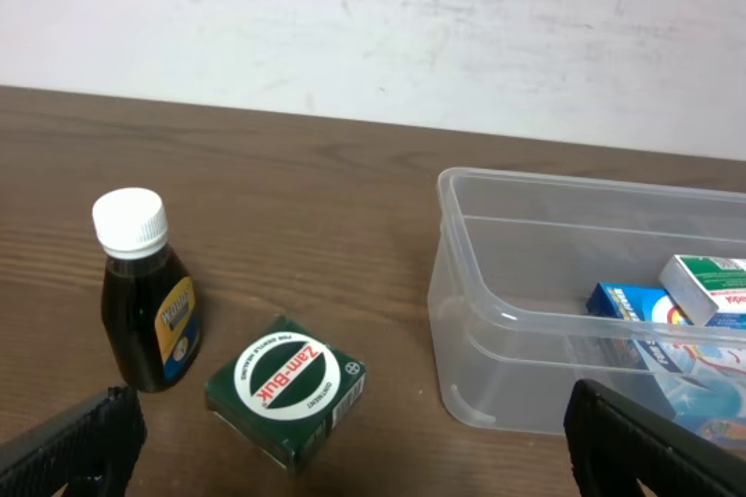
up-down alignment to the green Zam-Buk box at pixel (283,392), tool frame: Down 0.10 m.
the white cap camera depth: 0.20 m.
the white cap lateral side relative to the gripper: Left.
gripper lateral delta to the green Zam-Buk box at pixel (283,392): Left 0.03 m.
